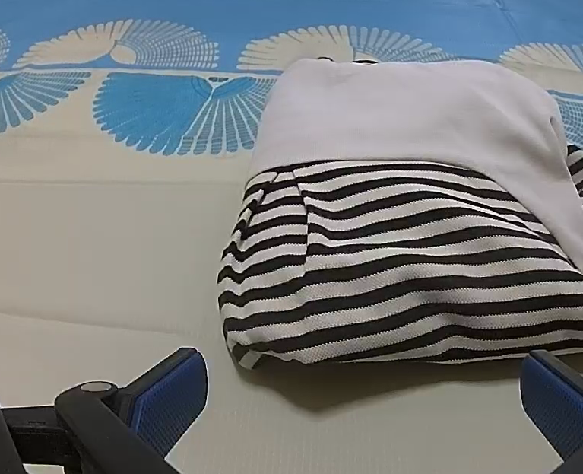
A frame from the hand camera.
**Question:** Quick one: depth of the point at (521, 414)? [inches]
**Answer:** 12.1 inches.

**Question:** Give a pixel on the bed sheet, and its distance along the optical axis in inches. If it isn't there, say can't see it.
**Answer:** (3, 246), 16.7 inches

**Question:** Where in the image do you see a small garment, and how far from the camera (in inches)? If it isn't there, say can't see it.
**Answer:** (422, 215), 13.1 inches

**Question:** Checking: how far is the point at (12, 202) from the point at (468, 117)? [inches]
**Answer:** 15.4 inches.

